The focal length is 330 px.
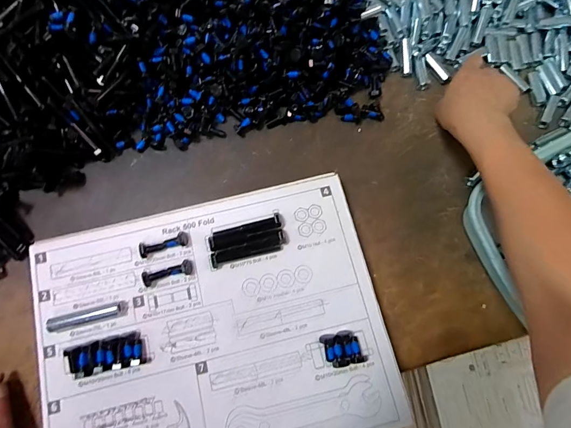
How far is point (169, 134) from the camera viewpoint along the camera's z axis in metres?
0.434

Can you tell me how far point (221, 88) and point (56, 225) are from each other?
0.275 meters

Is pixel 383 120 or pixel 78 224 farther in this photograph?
pixel 383 120

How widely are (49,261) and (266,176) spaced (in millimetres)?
273

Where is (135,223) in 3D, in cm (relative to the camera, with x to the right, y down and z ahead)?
(-17.8, 1.1, 38.4)

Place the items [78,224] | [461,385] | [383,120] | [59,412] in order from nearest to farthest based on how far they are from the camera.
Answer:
[59,412] < [78,224] < [383,120] < [461,385]

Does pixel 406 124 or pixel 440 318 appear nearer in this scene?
pixel 440 318

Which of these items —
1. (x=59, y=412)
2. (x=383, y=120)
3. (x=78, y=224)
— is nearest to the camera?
(x=59, y=412)

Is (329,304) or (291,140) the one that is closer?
(329,304)

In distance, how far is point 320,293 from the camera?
14.90 inches

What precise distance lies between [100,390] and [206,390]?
111 mm

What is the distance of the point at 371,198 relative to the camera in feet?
1.426

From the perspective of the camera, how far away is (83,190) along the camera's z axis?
1.389ft

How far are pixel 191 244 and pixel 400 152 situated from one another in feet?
0.983

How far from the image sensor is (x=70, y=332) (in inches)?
14.08

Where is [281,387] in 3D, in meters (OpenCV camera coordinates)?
(-0.005, 0.183, 0.355)

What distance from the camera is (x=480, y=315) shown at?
411 millimetres

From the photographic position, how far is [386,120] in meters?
0.462

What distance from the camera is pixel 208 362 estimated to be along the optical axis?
0.359 metres

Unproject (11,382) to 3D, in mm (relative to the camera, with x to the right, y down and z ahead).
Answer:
(-313, 192, 373)

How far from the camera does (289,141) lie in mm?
451

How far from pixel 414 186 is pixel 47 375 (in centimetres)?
48.2

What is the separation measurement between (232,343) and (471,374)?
720 millimetres
